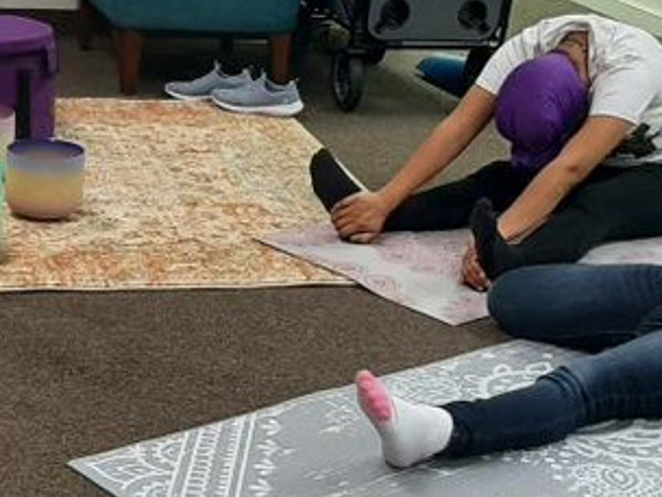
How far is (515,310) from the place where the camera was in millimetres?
2570

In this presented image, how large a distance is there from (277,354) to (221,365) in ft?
0.35

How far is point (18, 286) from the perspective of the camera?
2.63m

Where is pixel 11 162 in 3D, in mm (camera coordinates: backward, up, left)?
(-2943, 164, 607)

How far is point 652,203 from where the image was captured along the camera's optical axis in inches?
118

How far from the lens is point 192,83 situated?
4.16 metres

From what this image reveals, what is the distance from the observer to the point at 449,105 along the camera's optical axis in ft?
14.4

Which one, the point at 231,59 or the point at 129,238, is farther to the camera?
the point at 231,59

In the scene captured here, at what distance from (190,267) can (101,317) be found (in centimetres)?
29

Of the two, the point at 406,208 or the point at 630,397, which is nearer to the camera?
the point at 630,397

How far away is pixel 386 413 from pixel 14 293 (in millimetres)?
881

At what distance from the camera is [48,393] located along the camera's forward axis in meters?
2.26

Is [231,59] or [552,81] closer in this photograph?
[552,81]

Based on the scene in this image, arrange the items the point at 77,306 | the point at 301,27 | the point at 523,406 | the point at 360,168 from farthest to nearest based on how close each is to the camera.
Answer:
the point at 301,27
the point at 360,168
the point at 77,306
the point at 523,406

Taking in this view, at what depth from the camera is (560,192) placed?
278cm

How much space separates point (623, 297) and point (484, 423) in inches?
18.6

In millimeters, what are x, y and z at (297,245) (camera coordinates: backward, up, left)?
(-2967, 6, 65)

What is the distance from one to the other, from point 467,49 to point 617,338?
79.1 inches

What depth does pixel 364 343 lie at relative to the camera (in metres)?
2.55

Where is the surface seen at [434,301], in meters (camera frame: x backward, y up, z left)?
(-2.74, -0.09, -0.18)

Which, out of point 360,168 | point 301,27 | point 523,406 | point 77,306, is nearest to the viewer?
point 523,406

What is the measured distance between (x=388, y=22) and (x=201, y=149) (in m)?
0.82

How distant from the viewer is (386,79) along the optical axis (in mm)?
4640
